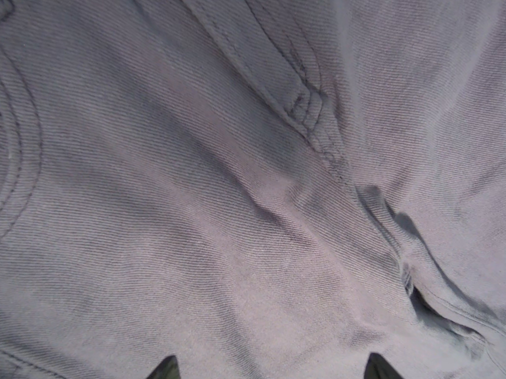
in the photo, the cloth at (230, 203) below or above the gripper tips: above
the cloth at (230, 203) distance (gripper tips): 79 mm
